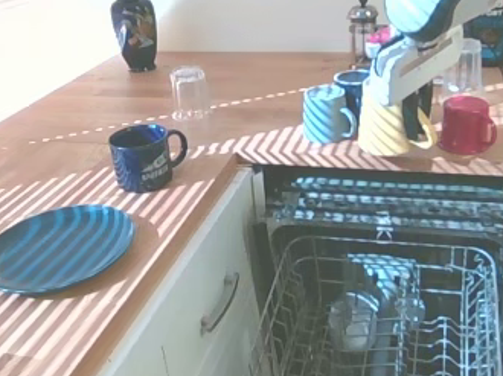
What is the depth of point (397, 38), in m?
0.88
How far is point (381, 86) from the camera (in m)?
0.88
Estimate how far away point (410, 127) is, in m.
0.99
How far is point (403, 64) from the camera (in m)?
0.88
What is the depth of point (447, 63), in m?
0.96
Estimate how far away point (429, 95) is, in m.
0.97
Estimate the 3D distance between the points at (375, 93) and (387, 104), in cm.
2.4
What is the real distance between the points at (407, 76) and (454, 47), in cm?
12.4
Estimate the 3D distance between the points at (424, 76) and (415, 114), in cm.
6.5
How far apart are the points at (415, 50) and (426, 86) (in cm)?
8.5
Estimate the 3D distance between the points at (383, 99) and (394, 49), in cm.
7.4
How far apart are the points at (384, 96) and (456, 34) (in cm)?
17.9
